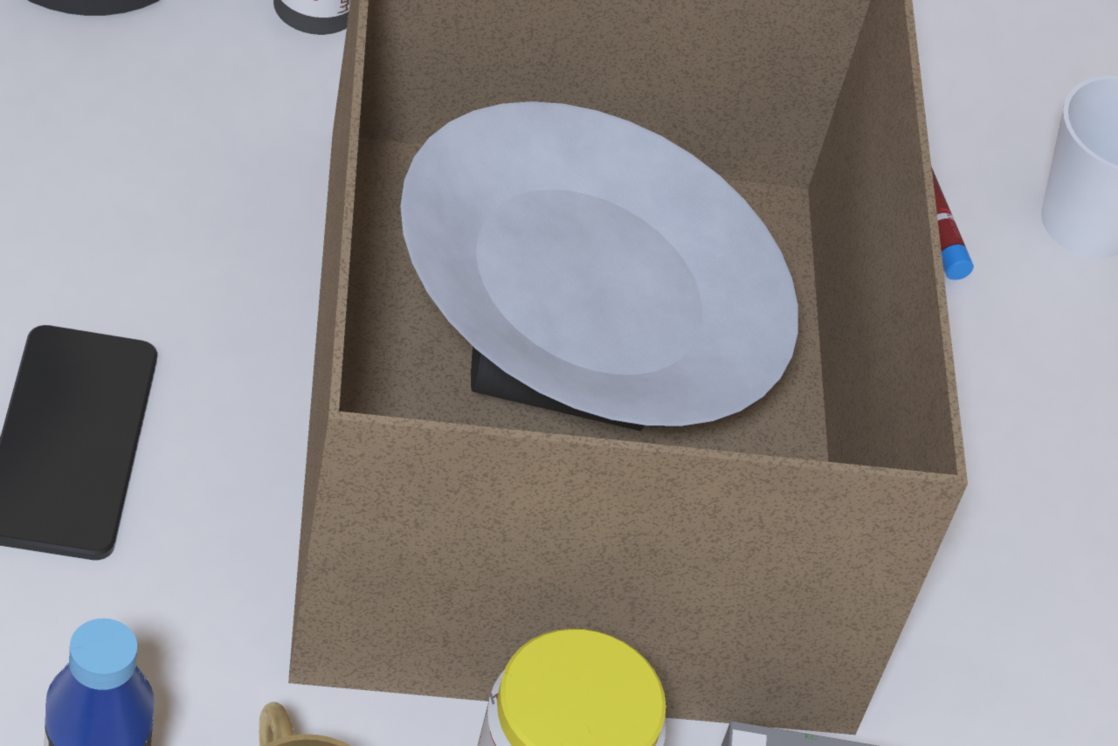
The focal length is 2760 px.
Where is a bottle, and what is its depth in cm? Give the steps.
Position in the image: (100, 691)
Opposite edges: (51, 682), (148, 682)
Size in the image = 148 - 51 = 97 px
True size ≈ 4.4 cm
Distance from the camera = focal length · true size / size in the image = 2760 · 4.4 / 97 = 125.2 cm
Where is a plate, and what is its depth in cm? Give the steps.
Position in the image: (599, 264)
Opposite edges: (417, 154), (782, 373)
Size in the image = √((782 - 417)² + (373 - 154)²) = 426 px
True size ≈ 23.0 cm
Distance from the camera = focal length · true size / size in the image = 2760 · 23.0 / 426 = 149.0 cm
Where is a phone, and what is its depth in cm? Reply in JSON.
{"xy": [72, 440], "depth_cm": 148.7}
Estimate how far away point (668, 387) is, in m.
1.463
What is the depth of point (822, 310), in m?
1.628
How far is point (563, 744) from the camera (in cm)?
126.1
